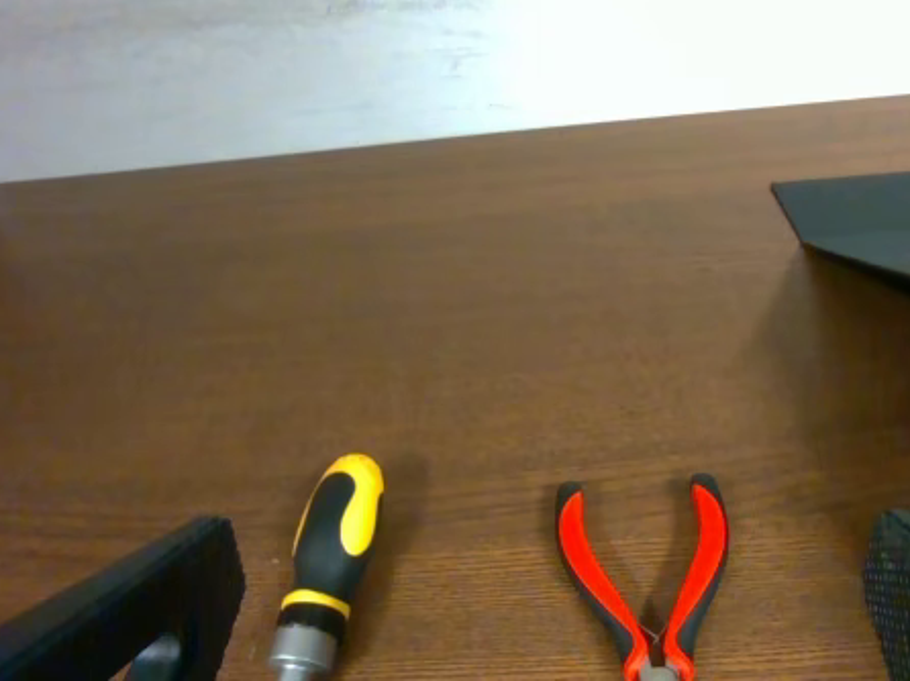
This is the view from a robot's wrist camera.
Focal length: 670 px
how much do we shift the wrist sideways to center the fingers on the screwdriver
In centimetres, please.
Left by 8.2 centimetres.

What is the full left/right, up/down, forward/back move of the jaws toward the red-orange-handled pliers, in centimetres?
Right by 1.6 centimetres, down by 12.3 centimetres, forward by 10.1 centimetres.

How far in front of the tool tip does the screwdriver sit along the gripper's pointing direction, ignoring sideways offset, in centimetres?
12.2 centimetres.

